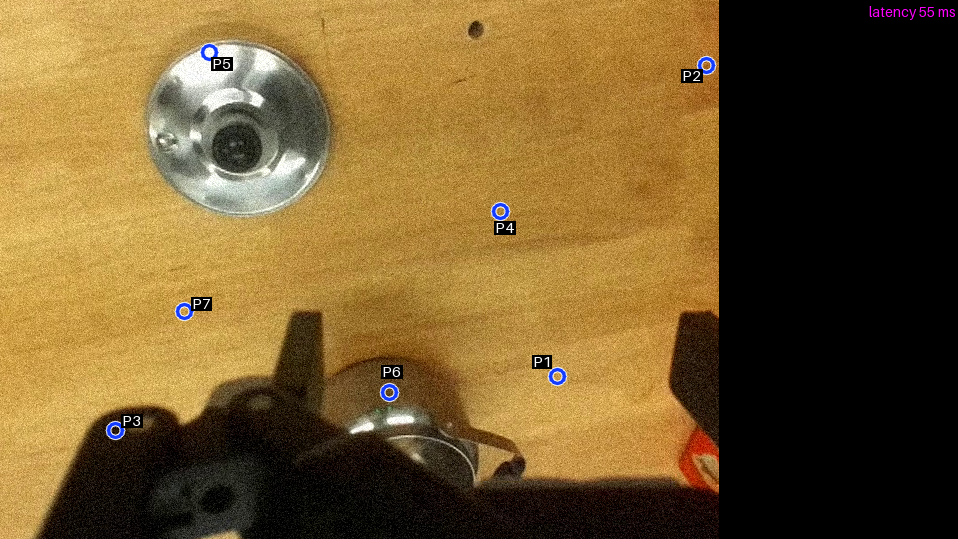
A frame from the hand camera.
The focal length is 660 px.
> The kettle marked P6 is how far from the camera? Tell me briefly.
The depth is 15.9 inches.
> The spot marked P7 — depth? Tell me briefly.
Around 16.0 inches.
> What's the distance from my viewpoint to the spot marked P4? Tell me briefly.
15.7 inches from the camera.
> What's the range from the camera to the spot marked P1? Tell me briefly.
Its depth is about 18.5 inches.
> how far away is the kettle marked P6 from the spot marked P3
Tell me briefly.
It's about 12.2 inches.
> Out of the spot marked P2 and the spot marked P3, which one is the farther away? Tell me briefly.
I'd go with the spot marked P2.
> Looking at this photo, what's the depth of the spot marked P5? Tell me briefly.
Its depth is about 12.8 inches.
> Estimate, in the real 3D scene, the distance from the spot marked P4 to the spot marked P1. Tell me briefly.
About 5.7 inches, straight-line.
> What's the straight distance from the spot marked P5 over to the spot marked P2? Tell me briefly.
Estimated: 10.9 inches.
